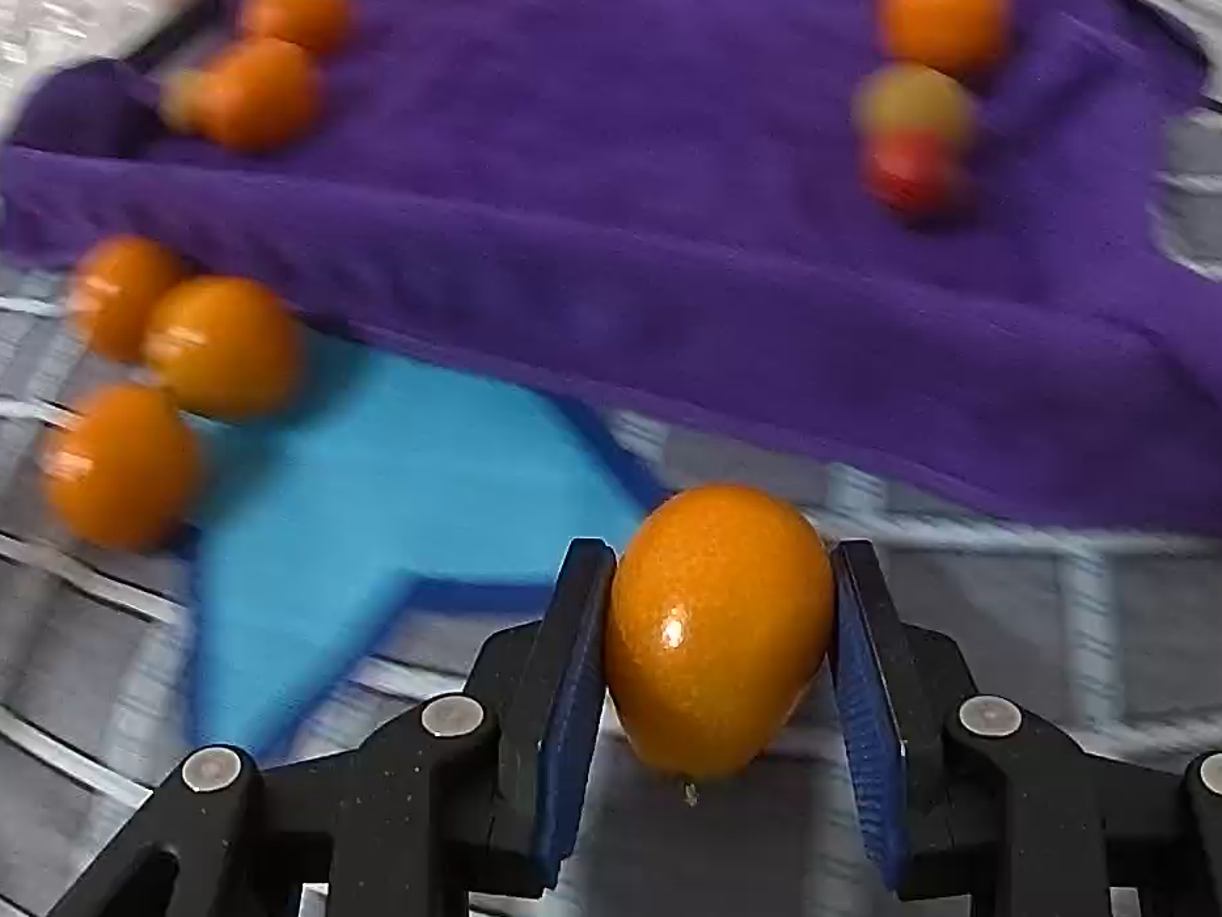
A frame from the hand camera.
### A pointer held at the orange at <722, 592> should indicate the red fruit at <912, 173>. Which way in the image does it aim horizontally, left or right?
right

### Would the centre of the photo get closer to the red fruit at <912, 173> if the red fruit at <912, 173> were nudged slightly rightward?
no

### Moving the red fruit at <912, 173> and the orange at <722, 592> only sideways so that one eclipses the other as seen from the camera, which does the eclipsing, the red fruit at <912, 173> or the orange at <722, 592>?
the orange

